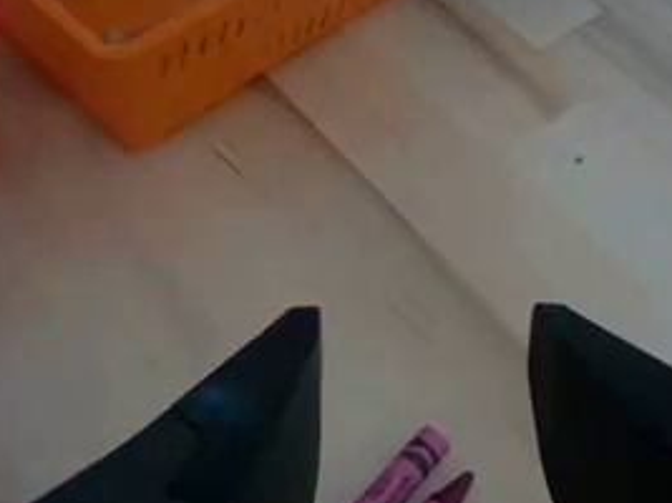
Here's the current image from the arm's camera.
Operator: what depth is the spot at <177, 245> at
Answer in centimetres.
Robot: 22.7 centimetres
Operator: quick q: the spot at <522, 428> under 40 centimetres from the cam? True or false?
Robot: true
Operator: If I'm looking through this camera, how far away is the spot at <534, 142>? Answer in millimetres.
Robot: 269 millimetres
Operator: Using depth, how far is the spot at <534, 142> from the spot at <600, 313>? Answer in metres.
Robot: 0.064 metres
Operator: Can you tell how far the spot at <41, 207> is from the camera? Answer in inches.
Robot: 8.9 inches
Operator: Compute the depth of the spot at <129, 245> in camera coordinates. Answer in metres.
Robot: 0.225 metres
